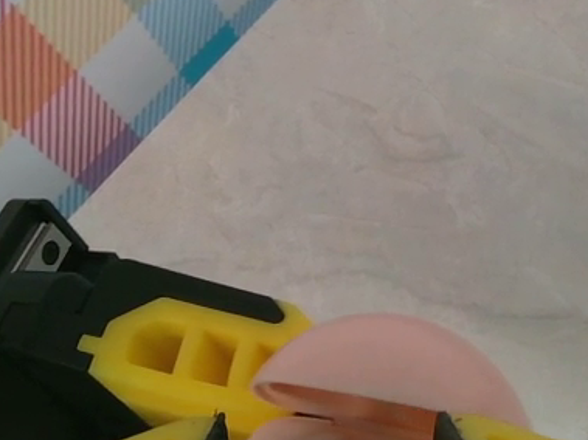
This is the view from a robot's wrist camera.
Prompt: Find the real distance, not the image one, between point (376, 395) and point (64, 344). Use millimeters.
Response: 62 mm

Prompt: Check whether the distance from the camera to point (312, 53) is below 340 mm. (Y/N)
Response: N

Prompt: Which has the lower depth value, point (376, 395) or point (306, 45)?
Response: point (376, 395)

